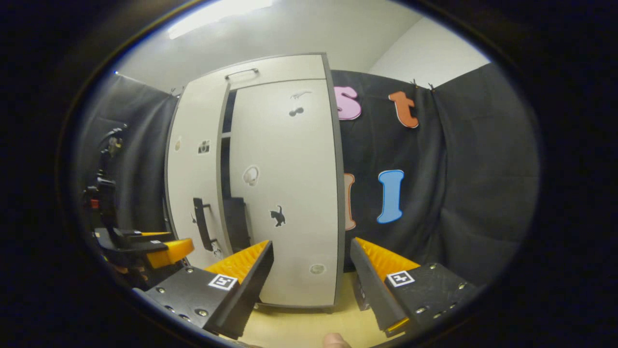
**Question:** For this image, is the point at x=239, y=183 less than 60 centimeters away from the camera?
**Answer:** yes

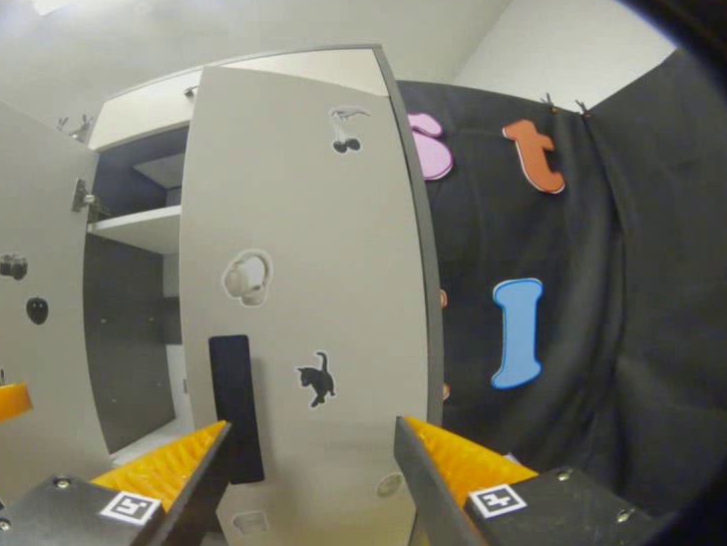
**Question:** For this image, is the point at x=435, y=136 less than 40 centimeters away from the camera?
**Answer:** no

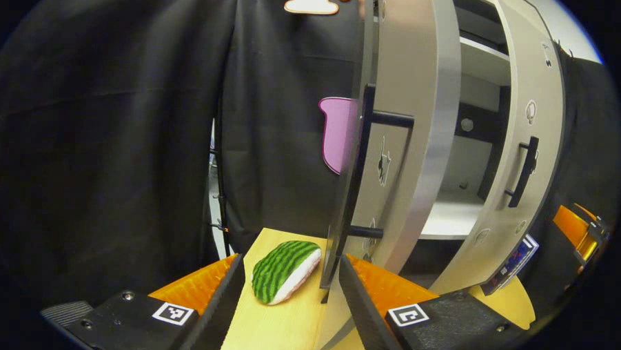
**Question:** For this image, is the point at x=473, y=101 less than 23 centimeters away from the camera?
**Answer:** no

